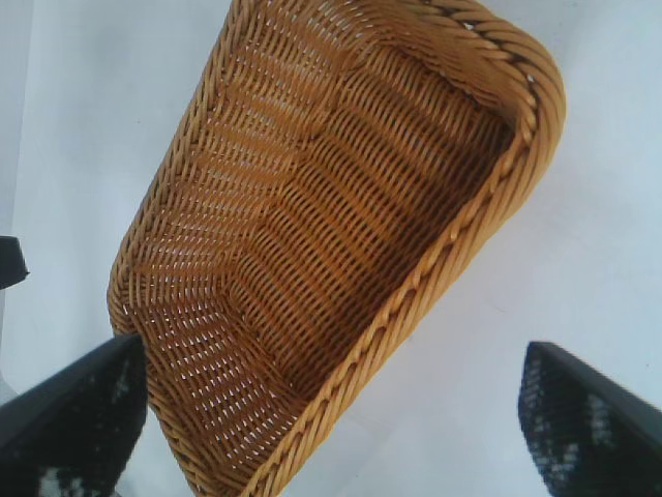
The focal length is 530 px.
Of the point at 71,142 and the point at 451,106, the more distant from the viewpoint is the point at 71,142.
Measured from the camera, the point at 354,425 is 33 centimetres away.
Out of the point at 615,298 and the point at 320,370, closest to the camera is the point at 615,298.
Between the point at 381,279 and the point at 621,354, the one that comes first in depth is the point at 621,354.
